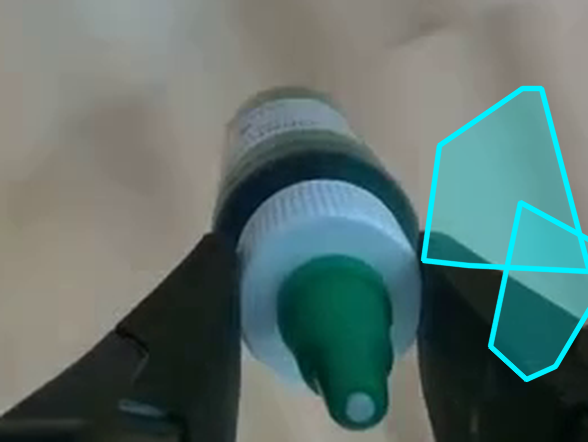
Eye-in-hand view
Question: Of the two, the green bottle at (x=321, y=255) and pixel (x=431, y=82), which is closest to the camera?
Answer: the green bottle at (x=321, y=255)

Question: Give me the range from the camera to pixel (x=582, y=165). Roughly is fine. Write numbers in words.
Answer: ten inches

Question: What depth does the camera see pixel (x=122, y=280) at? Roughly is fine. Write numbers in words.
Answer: ten inches

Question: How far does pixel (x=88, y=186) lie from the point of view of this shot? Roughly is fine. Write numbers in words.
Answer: ten inches

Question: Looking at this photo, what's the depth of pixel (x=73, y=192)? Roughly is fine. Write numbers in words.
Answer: ten inches

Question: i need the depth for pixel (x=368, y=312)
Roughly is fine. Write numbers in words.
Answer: four inches

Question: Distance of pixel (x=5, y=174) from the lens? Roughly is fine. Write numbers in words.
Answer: ten inches

